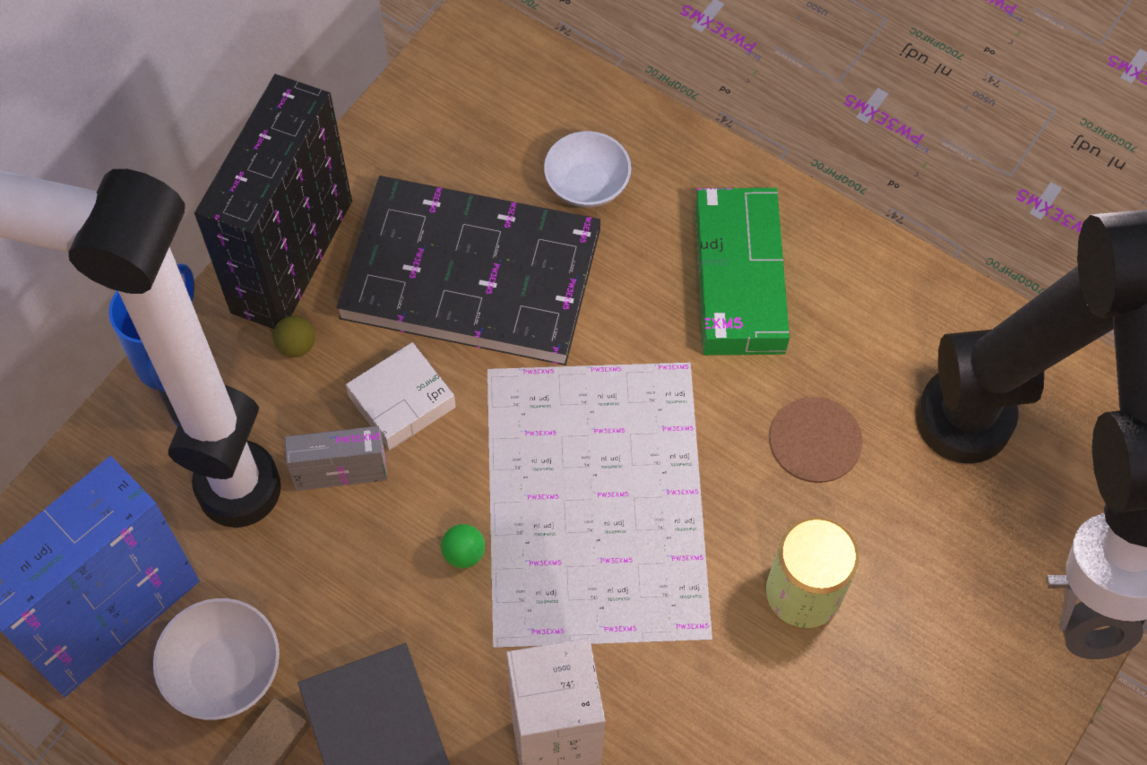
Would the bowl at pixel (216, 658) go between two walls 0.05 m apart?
no
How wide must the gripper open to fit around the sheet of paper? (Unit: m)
0.21 m
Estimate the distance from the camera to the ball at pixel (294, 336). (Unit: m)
1.74 m
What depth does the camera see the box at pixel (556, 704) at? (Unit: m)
1.39 m
